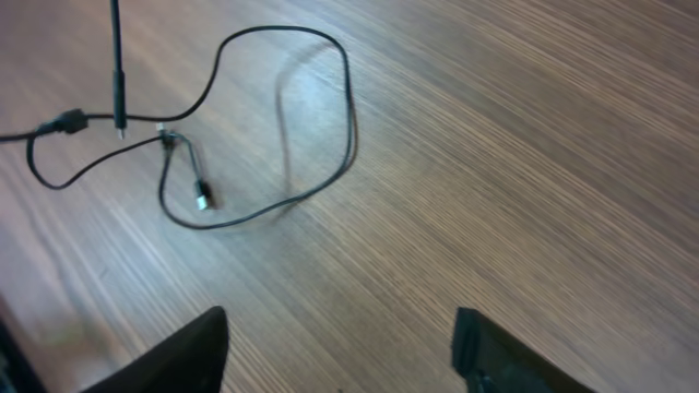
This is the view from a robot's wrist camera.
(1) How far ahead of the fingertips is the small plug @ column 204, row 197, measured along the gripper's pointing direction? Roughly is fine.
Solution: The small plug @ column 204, row 197 is 24 centimeters ahead.
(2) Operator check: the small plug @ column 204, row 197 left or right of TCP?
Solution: I'm going with left.
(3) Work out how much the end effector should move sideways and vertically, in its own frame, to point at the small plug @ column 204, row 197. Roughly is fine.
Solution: Shift 14 centimeters to the left and 7 centimeters down.
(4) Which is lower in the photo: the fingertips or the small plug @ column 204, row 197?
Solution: In the photo, the fingertips appear lower than the small plug @ column 204, row 197.
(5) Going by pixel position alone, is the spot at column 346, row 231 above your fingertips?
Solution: Yes.
